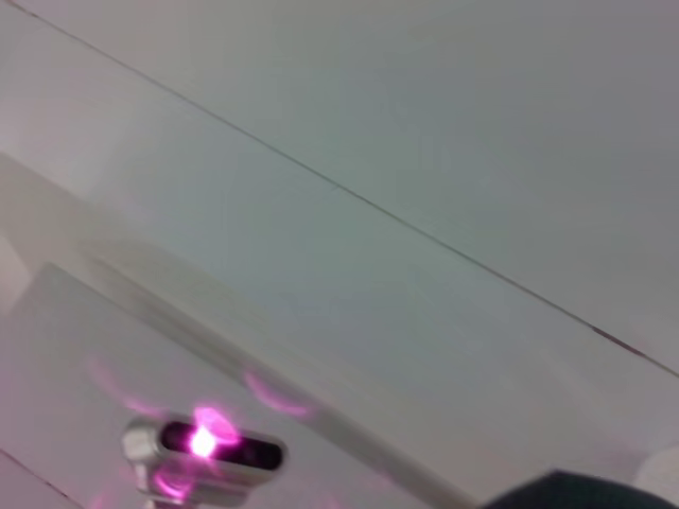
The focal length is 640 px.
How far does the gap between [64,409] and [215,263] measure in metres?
0.58

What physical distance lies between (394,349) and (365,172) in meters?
0.31

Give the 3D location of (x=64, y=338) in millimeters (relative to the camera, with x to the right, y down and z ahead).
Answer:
(-548, 160, 1258)

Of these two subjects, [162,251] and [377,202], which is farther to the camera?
[162,251]

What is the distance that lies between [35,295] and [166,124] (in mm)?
774

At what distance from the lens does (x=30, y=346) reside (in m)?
1.26

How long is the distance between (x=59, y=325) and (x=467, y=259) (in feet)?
3.19

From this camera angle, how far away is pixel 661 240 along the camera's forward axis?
1.427ft

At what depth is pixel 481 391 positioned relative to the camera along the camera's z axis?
0.75 m

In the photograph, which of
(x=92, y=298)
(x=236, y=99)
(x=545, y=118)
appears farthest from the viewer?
(x=92, y=298)

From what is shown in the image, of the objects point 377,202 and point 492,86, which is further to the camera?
point 377,202

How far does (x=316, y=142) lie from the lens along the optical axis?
1.806 ft

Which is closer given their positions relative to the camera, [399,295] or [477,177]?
[477,177]

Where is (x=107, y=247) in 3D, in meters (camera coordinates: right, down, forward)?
(-0.401, -0.015, 1.084)

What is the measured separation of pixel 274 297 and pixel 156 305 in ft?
1.37

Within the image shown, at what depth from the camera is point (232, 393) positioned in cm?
122.3

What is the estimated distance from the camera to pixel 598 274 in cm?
49.3

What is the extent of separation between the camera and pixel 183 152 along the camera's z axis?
0.69m

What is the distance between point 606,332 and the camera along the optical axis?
0.54 metres

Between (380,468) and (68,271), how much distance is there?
723mm

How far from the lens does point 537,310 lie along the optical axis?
56.7cm

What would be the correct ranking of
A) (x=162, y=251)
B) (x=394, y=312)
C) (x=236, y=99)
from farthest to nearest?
(x=162, y=251)
(x=394, y=312)
(x=236, y=99)

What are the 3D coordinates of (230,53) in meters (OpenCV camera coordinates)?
(-0.093, -0.164, 0.521)
